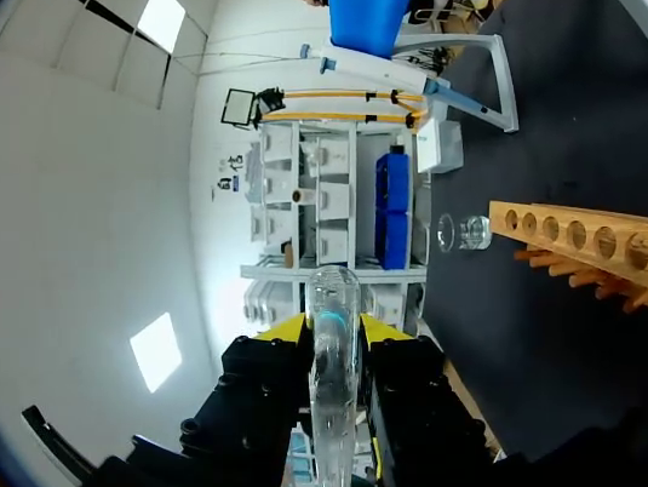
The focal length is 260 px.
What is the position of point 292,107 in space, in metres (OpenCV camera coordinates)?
(-0.304, -1.256, 2.123)

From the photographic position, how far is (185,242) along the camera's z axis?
2440mm

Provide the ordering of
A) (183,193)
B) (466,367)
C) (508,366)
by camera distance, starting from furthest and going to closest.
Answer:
(183,193) > (466,367) > (508,366)

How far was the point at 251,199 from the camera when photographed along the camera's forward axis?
94.96 inches

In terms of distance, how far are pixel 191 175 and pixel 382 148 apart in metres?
1.975

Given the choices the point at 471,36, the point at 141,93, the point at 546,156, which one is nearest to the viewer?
the point at 546,156

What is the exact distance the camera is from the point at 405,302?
6.112ft

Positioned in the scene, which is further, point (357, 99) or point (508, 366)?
point (357, 99)

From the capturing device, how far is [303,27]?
1996 mm

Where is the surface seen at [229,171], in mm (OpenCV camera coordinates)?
(-956, -709, 2376)

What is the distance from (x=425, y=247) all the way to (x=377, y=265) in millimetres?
446

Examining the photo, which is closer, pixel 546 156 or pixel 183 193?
pixel 546 156

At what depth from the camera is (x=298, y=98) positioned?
210.0 cm

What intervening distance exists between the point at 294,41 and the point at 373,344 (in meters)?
2.900

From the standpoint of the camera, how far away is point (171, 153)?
2029mm

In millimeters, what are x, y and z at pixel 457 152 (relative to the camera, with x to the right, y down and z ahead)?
(275, -185, 452)

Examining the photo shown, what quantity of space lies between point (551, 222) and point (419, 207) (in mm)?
1969

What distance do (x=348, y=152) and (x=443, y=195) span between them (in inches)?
50.99

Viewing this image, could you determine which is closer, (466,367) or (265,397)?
(265,397)

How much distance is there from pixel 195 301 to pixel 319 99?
2.508 m

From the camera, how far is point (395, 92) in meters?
1.671

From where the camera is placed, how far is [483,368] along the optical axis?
0.350 metres

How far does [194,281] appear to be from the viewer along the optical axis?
2624 millimetres
